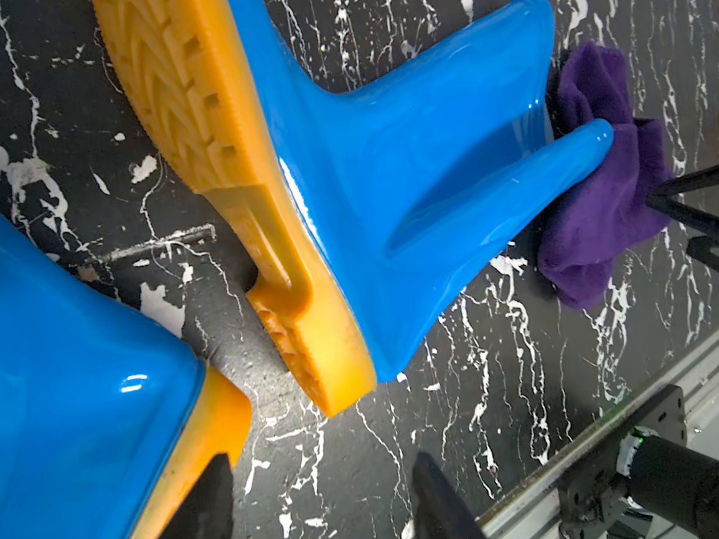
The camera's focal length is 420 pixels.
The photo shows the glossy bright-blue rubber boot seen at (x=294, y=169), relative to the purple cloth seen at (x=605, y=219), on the left.
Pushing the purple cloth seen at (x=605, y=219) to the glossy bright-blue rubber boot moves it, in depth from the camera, closer
